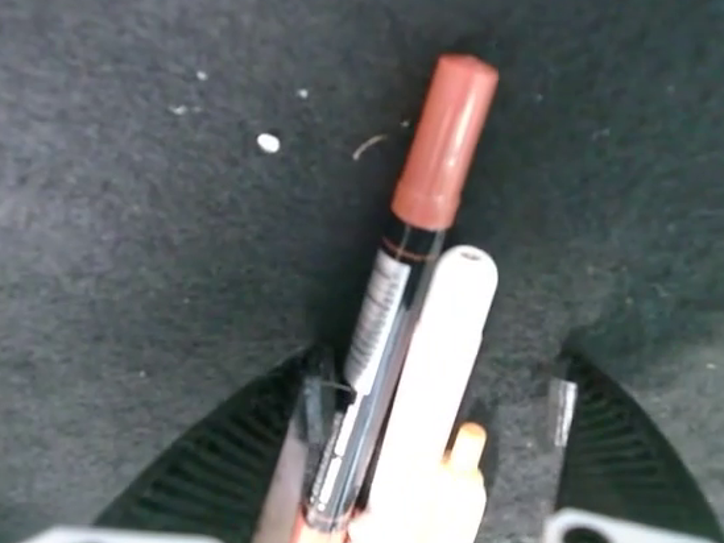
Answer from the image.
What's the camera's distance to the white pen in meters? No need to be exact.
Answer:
The camera sees the white pen at a depth of 0.12 m.
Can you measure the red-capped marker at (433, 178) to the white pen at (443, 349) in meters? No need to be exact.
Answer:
The red-capped marker and the white pen are 0.04 m apart.
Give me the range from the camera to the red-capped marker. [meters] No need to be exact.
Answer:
In camera coordinates, the red-capped marker has a depth of 0.10 m.
